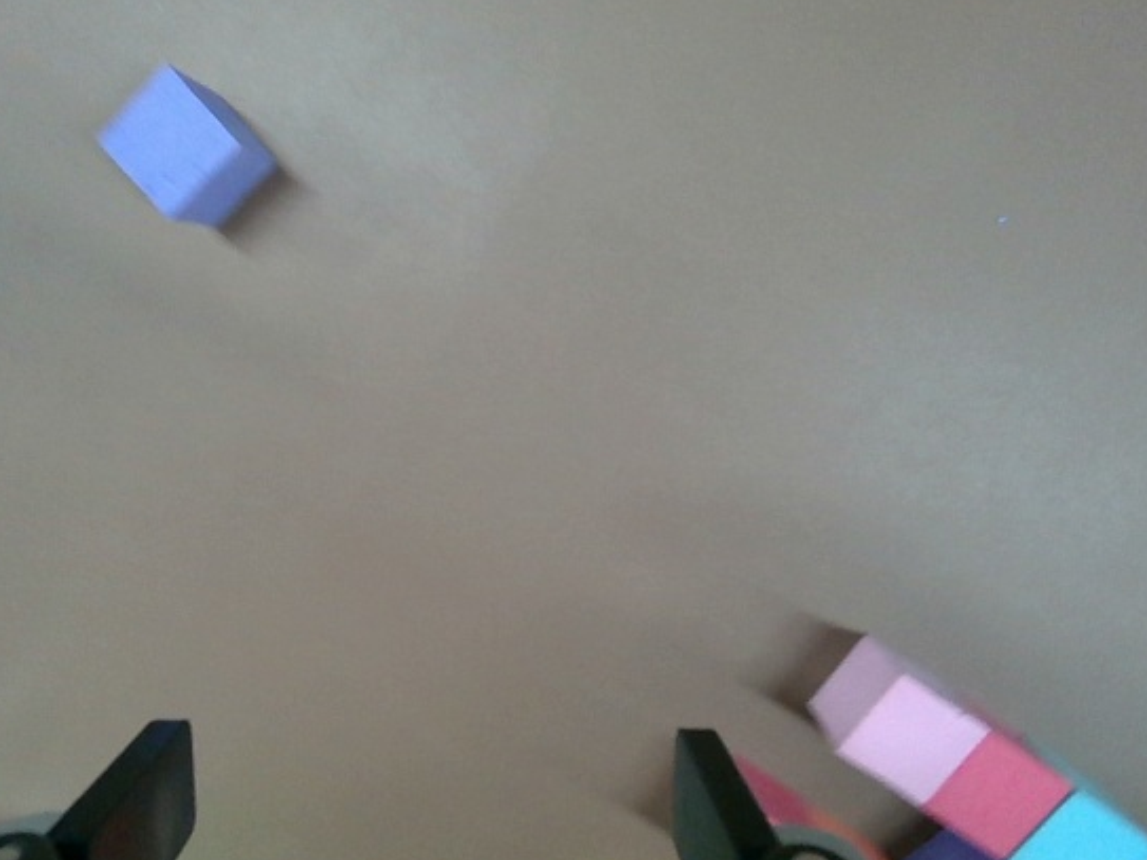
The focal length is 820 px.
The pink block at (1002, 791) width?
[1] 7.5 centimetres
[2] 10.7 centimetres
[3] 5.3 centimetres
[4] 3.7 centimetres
3
